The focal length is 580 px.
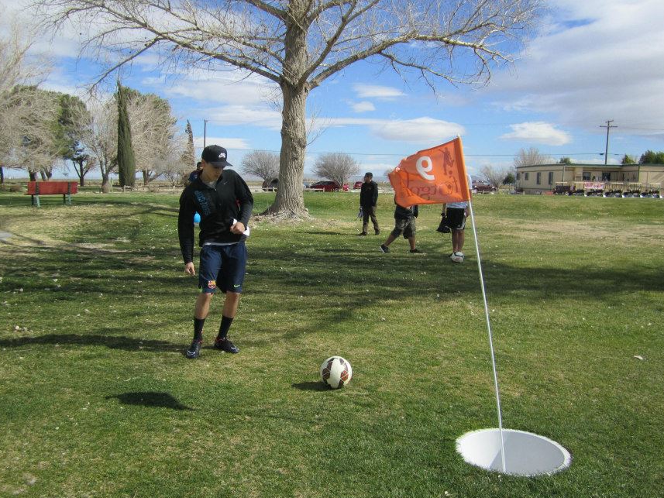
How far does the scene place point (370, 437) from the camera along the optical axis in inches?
159

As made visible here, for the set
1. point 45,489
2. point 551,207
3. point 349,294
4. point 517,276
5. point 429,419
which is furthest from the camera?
point 551,207

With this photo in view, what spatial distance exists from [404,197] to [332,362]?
1582 millimetres

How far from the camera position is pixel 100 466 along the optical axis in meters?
3.53

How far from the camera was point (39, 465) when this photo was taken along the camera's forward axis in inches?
139

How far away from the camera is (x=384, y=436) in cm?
406

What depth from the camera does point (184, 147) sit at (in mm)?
74236

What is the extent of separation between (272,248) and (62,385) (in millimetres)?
9619

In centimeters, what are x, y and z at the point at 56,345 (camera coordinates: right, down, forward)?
(-283, 99, 589)

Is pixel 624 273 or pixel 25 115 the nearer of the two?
pixel 624 273

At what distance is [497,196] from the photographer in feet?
116

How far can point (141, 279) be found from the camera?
377 inches

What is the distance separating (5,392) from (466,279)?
7599 mm

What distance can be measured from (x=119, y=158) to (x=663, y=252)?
158ft

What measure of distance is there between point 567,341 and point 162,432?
465 cm

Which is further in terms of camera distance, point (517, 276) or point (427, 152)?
point (517, 276)

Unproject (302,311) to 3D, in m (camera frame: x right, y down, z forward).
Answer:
(-0.40, 0.85, 7.74)

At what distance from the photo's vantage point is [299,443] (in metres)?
3.93

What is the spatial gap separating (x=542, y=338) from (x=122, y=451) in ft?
15.9

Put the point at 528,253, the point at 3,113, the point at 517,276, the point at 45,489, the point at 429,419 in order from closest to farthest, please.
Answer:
the point at 45,489, the point at 429,419, the point at 517,276, the point at 528,253, the point at 3,113

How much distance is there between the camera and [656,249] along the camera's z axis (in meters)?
15.4

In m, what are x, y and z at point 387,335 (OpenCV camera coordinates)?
(0.65, 1.01, 6.66)

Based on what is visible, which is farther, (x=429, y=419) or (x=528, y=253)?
(x=528, y=253)
